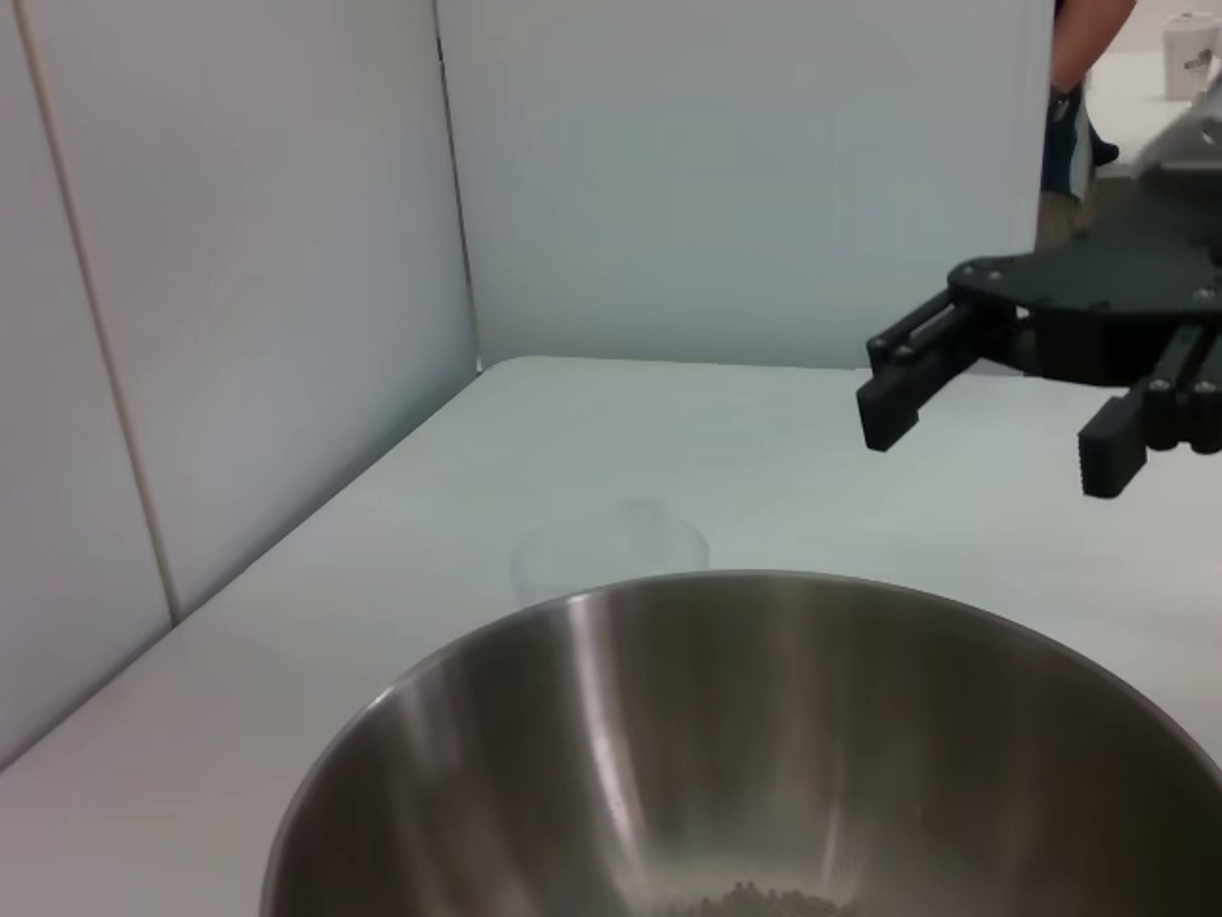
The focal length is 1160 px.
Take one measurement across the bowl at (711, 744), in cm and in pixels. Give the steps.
True size: about 20.6 cm
Edge pixels: (333, 745), (1192, 745)
Size in the image = 1192 - 333 = 859 px
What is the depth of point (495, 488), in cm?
64.3
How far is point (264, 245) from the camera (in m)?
0.600
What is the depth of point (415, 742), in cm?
31.7
